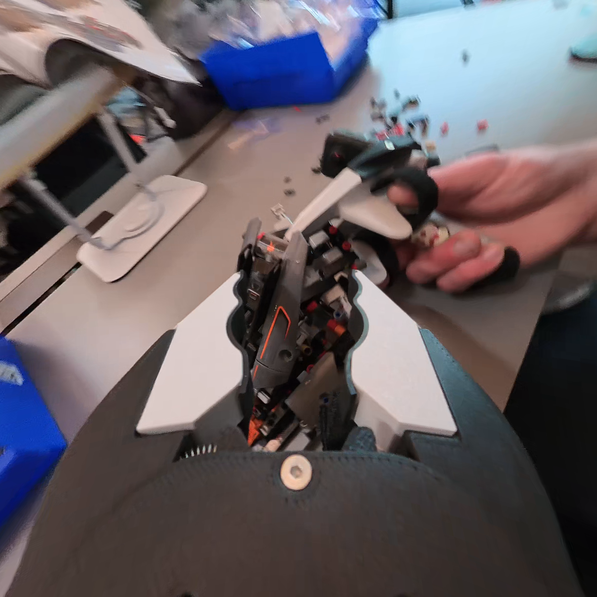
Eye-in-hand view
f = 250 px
Prompt: How far off is the blue box at [22, 403] from whoever took this picture?
Response: about 26.3 centimetres

Prompt: For this photo, is the blue bin at [275, 71] or the dark grey lego model at [277, 326] closer to the camera?
Response: the dark grey lego model

Prompt: Who's farther from the camera here, the spot at [230, 550] or the spot at [585, 361]?
Response: the spot at [585, 361]

Prompt: Please report the distance between the lens and the spot at [88, 252].
Response: about 43.8 centimetres

Prompt: Say the depth of the spot at [19, 190].
Response: about 87.6 centimetres

